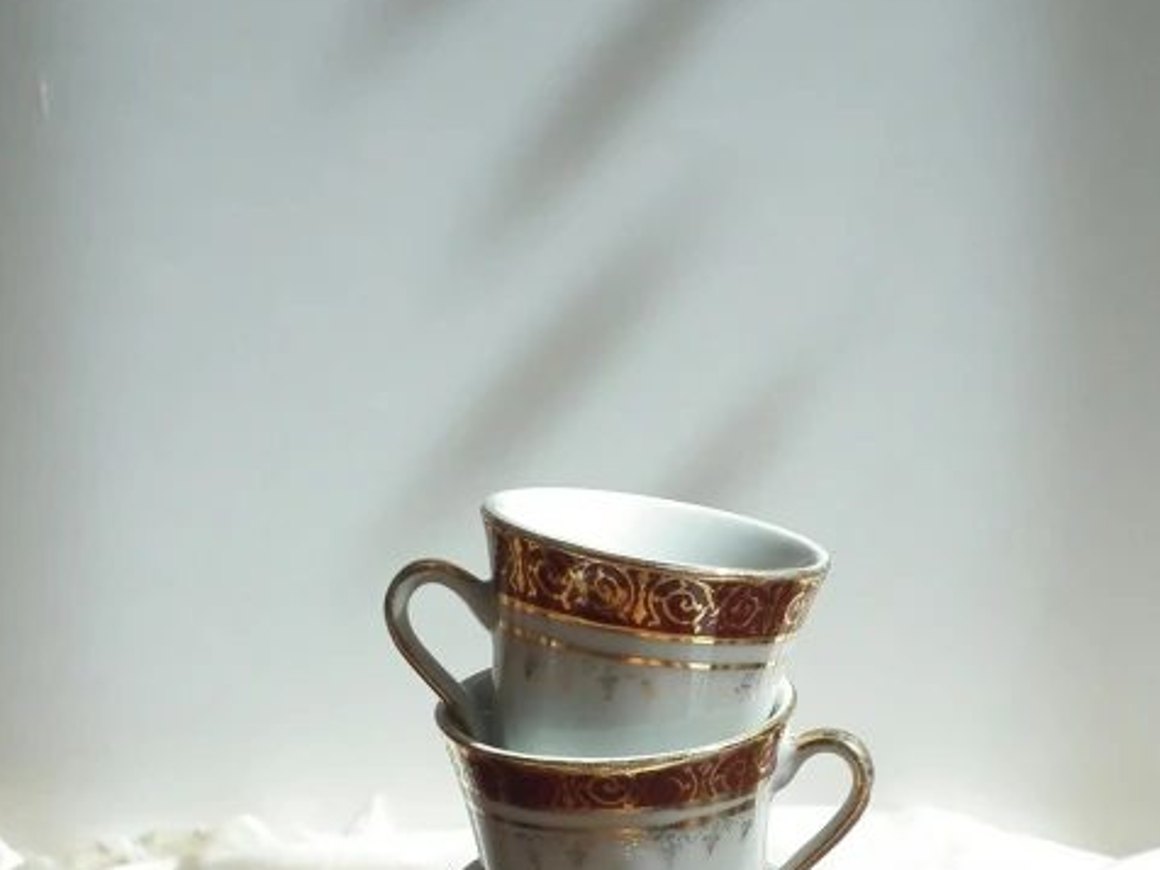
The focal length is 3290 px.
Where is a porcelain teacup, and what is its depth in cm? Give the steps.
Location: (620, 620)
Edge pixels: (391, 634), (805, 610)
Span in pixels = √((805 - 391)² + (634 - 610)²) = 415 px
True span ≈ 8.0 cm
Distance from the camera = focal length × true span / span in pixels = 3290 × 8.0 / 415 = 63.4 cm
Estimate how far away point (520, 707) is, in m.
0.642
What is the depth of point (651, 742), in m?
0.633
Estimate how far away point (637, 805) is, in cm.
62.5
